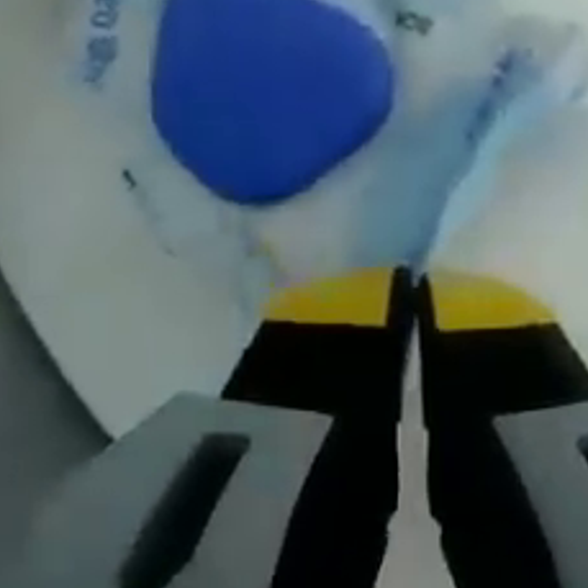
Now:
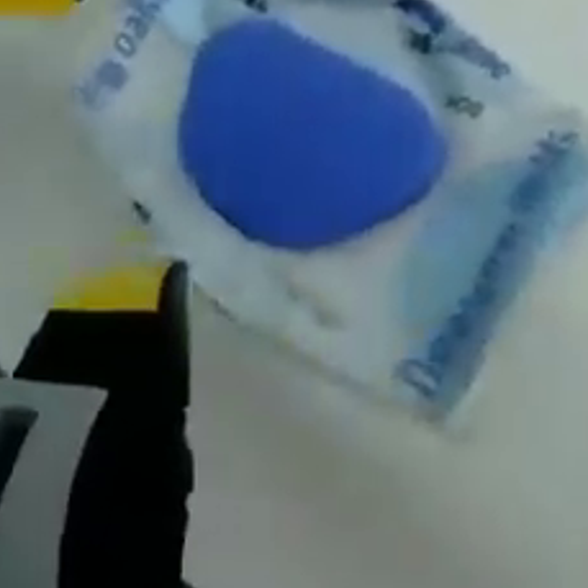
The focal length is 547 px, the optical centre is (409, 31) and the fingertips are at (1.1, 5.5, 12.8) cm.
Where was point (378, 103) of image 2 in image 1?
[327, 34]
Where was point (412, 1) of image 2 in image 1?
out of view
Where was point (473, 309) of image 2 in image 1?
[421, 249]
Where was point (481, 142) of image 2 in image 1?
[432, 62]
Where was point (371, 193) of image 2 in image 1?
[324, 134]
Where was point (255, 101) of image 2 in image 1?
[215, 51]
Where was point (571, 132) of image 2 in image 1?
[533, 44]
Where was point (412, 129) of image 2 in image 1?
[361, 59]
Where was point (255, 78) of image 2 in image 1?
[214, 26]
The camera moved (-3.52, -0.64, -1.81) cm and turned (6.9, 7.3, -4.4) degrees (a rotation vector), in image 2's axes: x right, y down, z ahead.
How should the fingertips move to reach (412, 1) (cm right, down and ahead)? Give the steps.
In image 1: out of view, so can't triangulate
Depth by eye ≈ 20.8 cm
Right of the camera = (x - centre x) * depth / focal length = (412 - 409) * 20.8 / 547 = 0.1 cm
Down from the camera = (y - centre y) * depth / focal length = (1 - 31) * 20.8 / 547 = -1.1 cm
Offset = (right, down, depth) - fingertips = (0.1, -1.1, 20.8) - (1.1, 5.5, 12.8) = (-1.0, -6.6, 8.0) cm
Would the fingertips close on that exact spot? no
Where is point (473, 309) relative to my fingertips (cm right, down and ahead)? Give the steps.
In image 1: (421, 249)
Lens distortion: large, but it mostly cancels out here
With the camera's turn undone = (421, 249) rotated by (-6.9, -7.3, 4.4) degrees = (329, 329)
Parallax in x = 329 - 473 = -144 px
Pixels from centre = 329 - 409 = -80 px
Depth = (focal length * move right - pixels from centre * move ahead) / parallax = (547 * (-3.52) - (-80) * (-1.81)) / (-144) = (-1925.44 - 144.8) / (-144) = -2070.24 / (-144) = 14.4 cm
Right of the camera ≈ 1.9 cm
Down from the camera ≈ 8.1 cm
Offset = (right, down, depth) - fingertips = (1.9, 8.1, 14.4) - (1.1, 5.5, 12.8) = (0.8, 2.6, 1.6) cm
Would the fingertips close on that exact spot? no
